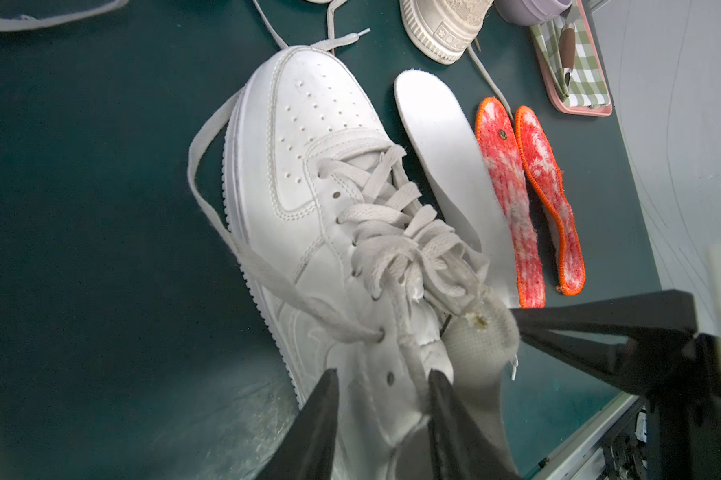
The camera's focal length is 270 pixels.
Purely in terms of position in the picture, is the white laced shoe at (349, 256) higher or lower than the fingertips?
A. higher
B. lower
A
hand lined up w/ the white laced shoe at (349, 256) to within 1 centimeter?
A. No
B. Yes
A
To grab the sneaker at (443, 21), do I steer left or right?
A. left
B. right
B
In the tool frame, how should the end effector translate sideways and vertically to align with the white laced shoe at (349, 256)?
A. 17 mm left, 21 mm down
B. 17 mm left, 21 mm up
B
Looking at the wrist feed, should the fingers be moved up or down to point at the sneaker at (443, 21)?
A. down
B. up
B
